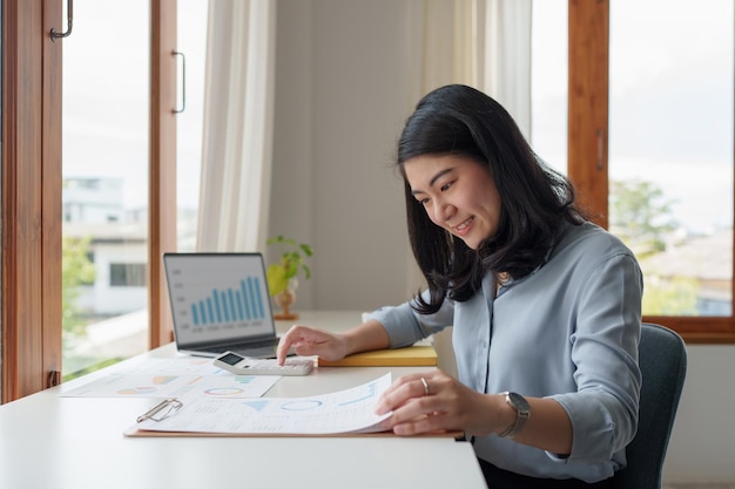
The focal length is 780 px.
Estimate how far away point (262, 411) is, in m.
1.16
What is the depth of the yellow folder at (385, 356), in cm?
167.5
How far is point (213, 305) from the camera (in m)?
1.94
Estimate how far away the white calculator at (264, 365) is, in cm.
156.2
